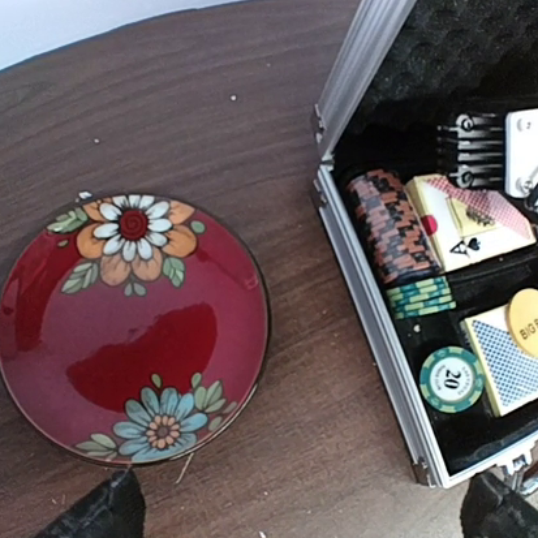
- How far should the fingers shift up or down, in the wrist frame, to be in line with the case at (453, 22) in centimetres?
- 12.6 cm up
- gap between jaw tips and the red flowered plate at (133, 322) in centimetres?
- 17.3 cm
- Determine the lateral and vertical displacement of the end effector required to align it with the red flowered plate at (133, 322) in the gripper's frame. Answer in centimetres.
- 9.6 cm left, 3.4 cm down
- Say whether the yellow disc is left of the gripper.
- No
